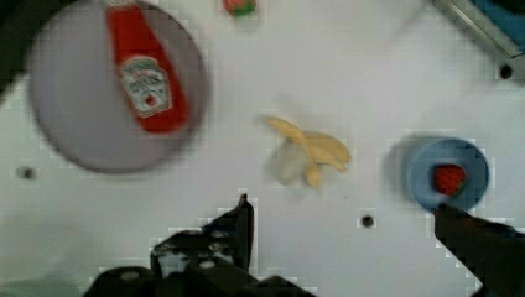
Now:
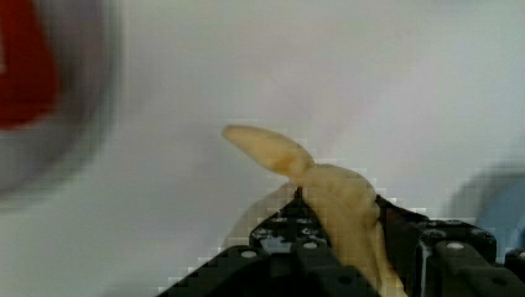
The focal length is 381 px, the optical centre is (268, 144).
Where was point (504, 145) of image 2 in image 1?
[360, 143]
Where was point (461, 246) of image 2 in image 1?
on the gripper
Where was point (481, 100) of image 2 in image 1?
[348, 123]
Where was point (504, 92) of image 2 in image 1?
[358, 119]
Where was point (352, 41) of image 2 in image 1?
[286, 99]
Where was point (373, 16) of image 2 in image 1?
[295, 87]
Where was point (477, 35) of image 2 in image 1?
[344, 93]
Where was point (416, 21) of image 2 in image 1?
[315, 88]
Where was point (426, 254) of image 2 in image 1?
on the gripper
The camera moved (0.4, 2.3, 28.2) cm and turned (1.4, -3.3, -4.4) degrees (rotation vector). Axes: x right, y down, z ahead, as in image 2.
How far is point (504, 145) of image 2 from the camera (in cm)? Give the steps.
Same point in image 1: (360, 143)
Lens distortion: small
Corrected for the turn = (360, 143) rotated by (-1.4, 3.3, 4.4) degrees = (383, 160)
Shift in x = 383 - 504 = -121 px
Pixels from centre = 383 - 268 = 115 px
Depth = (focal length * move right - pixels from centre * move ahead) / shift = (381 * 0.4 - 115 * 28.2) / (-121) = (152.4 - 3243) / (-121) = -3090.6 / (-121) = 25.5 cm
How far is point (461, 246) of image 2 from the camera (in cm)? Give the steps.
Same point in image 1: it moves with the camera, so can't triangulate
Estimated depth ~ 11.3 cm
